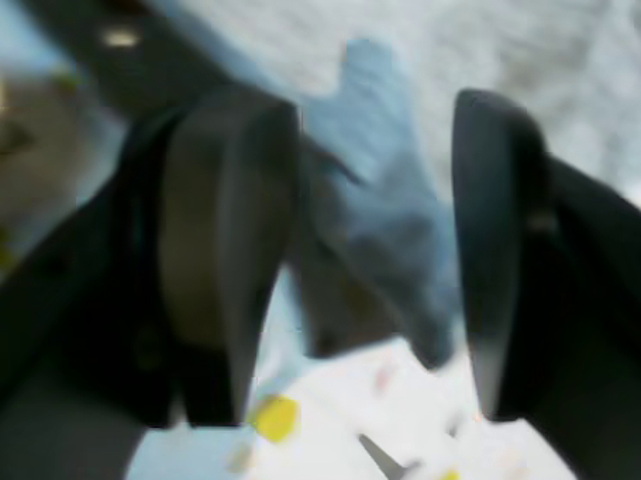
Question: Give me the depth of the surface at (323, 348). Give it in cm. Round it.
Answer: 18 centimeters

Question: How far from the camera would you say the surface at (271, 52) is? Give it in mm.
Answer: 146 millimeters

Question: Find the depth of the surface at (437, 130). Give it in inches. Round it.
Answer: 7 inches

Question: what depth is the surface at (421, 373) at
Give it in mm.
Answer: 203 millimeters

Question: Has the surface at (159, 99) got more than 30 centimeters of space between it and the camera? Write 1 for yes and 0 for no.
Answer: 0

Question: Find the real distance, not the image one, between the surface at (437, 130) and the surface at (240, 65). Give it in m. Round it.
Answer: 0.05 meters

